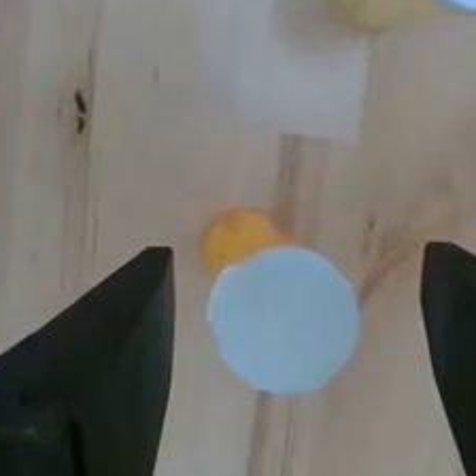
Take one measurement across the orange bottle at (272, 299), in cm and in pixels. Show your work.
Actual size ≈ 2.6 cm
Opposite edges: (225, 364), (309, 249)
Apparent size = √((309 - 225)² + (364 - 249)²) = 142 px
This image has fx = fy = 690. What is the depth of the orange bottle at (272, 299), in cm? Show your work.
Depth = focal length × actual size / apparent size = 690 × 2.6 / 142 = 12.6 cm
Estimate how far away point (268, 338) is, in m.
0.125
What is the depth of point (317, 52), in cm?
18.7
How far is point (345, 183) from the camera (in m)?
0.191
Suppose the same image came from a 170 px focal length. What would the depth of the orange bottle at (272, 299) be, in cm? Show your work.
Depth = focal length × actual size / apparent size = 170 × 2.6 / 142 = 3.1 cm
